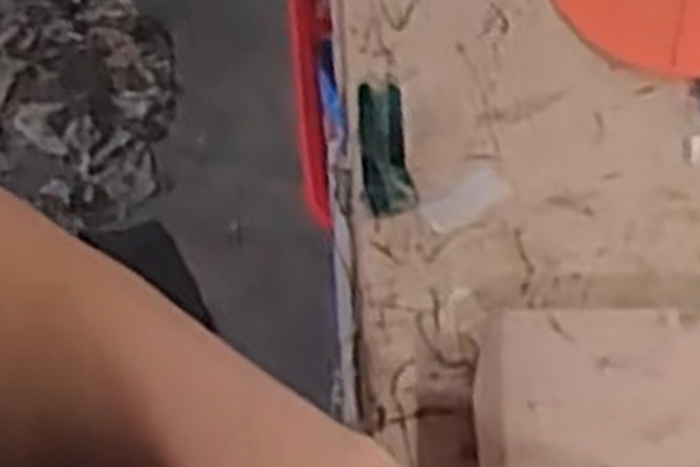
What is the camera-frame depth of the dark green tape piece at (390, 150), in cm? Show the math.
Edges: (373, 84), (392, 216)
Real size across the view ≈ 5.0 cm
Apparent size = √((392 − 373)² + (216 − 84)²) = 133 px
Focal length ≈ 1330 px
Depth = focal length × real size / apparent size = 1330 × 5.0 / 133 = 50.0 cm
